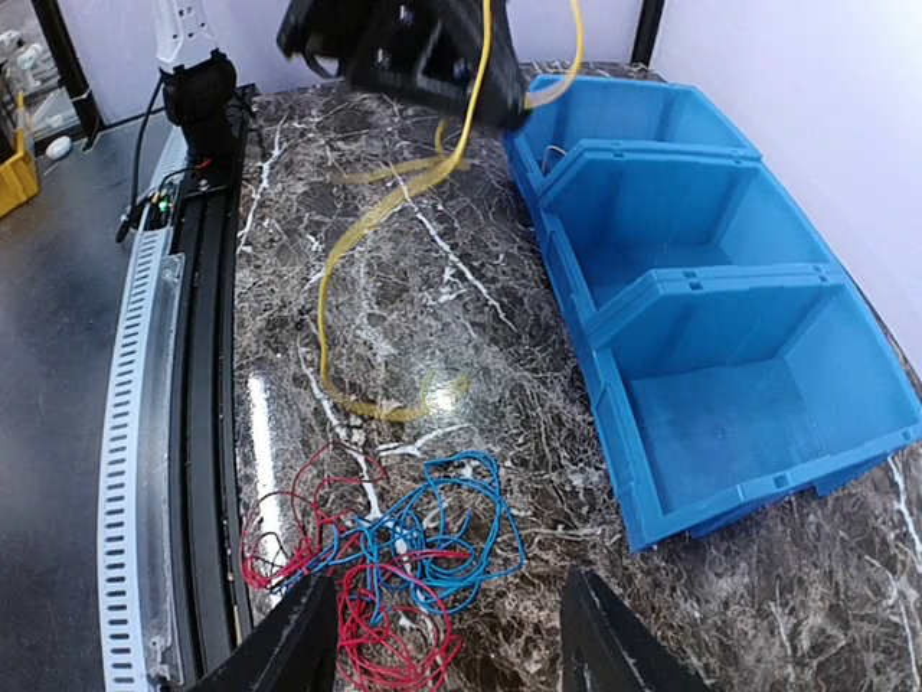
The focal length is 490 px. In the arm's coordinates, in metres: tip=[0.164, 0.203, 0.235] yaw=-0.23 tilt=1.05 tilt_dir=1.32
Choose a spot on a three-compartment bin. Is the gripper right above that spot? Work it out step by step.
Three-compartment bin: at (746, 382)
Going straight down, the gripper lands at: (437, 632)
Gap right in the image ≈ 0.274 m
Gap up in the image ≈ 0.183 m
Image right, in the arm's axes = (cos(yaw), sin(yaw)) = (cos(-0.23), sin(-0.23)) = (0.974, -0.228)
Image up, in the arm's axes = (-sin(yaw), cos(yaw)) = (0.228, 0.974)
Move = gap right * image right + gap up * image up = 0.274 * (0.974, -0.228) + 0.183 * (0.228, 0.974) = (0.309, 0.116) m
Goal = tip + move = (0.164, 0.203) + (0.309, 0.116) = (0.473, 0.319) m
Length of the move = sqrt(0.309^2 + 0.116^2) = 0.330 m
Lined up (within 0.02 m)? 0.330 >= 0.02, so no
